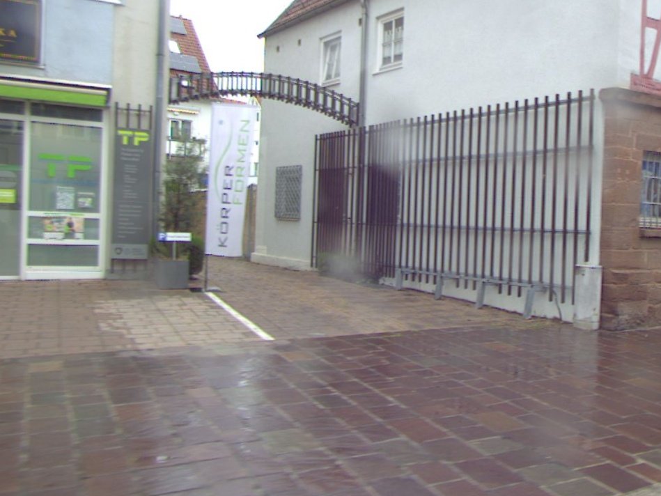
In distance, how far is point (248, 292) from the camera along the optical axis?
10.7 meters

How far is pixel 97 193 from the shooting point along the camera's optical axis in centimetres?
1219

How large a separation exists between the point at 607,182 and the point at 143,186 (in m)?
7.77

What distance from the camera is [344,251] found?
1360cm

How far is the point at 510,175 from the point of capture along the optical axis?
10.1m

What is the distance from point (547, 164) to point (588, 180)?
30.0 inches

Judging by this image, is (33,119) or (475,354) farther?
(33,119)

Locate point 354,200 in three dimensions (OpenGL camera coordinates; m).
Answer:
(0.51, 0.91, -13.98)

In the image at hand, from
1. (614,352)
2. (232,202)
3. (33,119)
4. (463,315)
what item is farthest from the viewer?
(33,119)

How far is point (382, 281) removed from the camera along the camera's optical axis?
1282cm

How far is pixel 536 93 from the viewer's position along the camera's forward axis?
9.65 m

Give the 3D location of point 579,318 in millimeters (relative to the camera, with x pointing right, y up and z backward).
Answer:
(3305, -903, -8780)

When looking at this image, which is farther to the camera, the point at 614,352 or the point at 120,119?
the point at 120,119

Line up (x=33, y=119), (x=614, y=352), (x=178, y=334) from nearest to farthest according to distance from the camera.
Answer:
1. (x=178, y=334)
2. (x=614, y=352)
3. (x=33, y=119)

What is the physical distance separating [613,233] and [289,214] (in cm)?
895

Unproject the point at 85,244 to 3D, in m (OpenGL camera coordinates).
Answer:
(-4.13, 0.06, -12.38)

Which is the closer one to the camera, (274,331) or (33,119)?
(274,331)

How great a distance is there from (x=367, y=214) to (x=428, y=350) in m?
2.89

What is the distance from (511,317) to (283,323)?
3148 millimetres

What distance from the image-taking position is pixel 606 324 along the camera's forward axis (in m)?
8.73

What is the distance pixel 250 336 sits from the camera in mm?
7811

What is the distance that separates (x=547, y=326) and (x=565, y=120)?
2.78 meters

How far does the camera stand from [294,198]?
1596 centimetres
